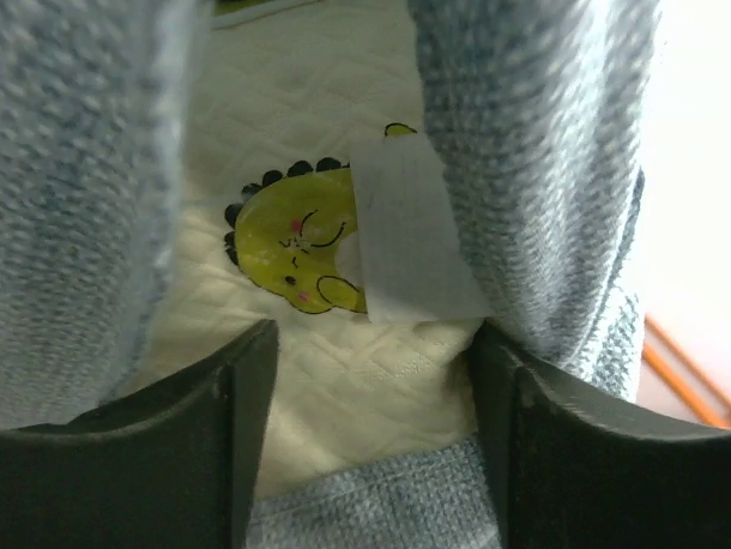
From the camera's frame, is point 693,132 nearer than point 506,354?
No

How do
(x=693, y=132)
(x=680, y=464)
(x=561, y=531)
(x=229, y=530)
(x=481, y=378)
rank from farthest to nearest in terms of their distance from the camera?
1. (x=693, y=132)
2. (x=481, y=378)
3. (x=229, y=530)
4. (x=561, y=531)
5. (x=680, y=464)

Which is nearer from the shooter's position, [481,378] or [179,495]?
[179,495]

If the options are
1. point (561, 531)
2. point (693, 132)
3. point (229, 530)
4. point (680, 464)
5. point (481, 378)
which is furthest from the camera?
point (693, 132)

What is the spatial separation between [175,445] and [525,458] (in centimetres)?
6.5

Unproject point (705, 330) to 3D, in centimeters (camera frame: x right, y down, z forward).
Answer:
(41.6, 6.8, 55.9)

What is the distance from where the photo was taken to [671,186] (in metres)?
0.533

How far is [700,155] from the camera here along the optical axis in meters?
0.512

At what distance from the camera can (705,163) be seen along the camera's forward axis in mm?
512

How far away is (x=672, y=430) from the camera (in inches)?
2.37

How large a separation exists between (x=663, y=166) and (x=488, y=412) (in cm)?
53.8

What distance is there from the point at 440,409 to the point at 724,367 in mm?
601

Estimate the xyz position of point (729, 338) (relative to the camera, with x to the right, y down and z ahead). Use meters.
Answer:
(0.438, 0.077, 0.549)

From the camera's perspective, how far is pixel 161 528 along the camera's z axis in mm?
72

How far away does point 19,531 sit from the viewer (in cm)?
4.8

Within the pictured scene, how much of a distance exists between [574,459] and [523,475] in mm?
28

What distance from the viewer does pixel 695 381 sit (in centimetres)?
57.2

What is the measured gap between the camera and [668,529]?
0.053 meters

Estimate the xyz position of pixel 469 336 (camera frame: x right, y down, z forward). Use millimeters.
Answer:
(29, 18, 133)

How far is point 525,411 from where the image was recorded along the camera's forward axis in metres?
0.092

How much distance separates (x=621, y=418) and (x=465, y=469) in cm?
7.5

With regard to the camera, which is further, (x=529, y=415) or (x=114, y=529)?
(x=529, y=415)
